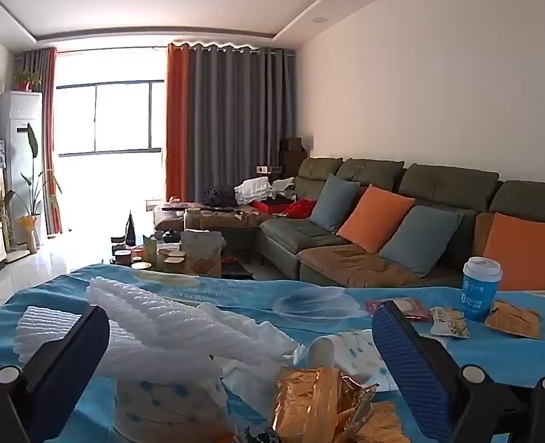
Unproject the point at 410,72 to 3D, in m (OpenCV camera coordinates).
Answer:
(1.045, -1.089, 2.070)

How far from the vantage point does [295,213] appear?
265.9cm

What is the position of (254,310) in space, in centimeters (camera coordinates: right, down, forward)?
(-2.2, 11.6, 41.3)

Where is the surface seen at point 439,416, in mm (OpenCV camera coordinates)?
(41, 46, 60)

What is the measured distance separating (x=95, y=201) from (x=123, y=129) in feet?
3.243

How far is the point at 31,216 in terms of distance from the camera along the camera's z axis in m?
2.689

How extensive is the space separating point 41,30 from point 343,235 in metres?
3.665

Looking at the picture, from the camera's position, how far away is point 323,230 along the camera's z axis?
2.249 m

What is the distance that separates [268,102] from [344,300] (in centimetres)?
380.0

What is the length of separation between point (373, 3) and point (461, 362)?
297.0cm

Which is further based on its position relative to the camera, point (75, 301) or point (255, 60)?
point (255, 60)

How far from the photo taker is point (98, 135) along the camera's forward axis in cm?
352.1

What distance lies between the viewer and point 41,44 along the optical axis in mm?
2636

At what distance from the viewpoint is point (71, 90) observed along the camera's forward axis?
324.4 cm

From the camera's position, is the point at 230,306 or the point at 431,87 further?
the point at 431,87

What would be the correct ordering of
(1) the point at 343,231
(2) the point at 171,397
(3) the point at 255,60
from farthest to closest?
(3) the point at 255,60
(1) the point at 343,231
(2) the point at 171,397

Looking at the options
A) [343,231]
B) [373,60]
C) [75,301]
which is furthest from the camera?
[373,60]

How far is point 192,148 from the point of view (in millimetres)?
3690

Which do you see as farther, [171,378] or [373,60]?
[373,60]

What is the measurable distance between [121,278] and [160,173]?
3680mm

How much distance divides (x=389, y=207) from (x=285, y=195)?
55.92 inches

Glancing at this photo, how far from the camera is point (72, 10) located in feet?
7.107

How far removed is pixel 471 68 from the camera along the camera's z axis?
1545 mm
